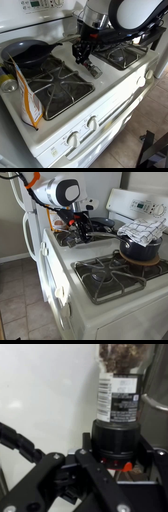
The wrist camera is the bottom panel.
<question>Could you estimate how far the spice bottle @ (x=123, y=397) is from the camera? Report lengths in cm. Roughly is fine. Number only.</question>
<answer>13</answer>
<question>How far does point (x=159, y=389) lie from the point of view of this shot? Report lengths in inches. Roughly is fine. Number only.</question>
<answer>8</answer>
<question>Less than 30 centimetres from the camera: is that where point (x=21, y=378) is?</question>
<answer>Yes.</answer>
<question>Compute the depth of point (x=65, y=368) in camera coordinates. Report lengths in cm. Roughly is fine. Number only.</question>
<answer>17</answer>
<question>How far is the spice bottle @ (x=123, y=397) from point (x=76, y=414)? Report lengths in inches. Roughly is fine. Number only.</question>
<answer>3</answer>
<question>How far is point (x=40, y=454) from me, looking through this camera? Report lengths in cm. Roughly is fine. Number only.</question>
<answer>18</answer>
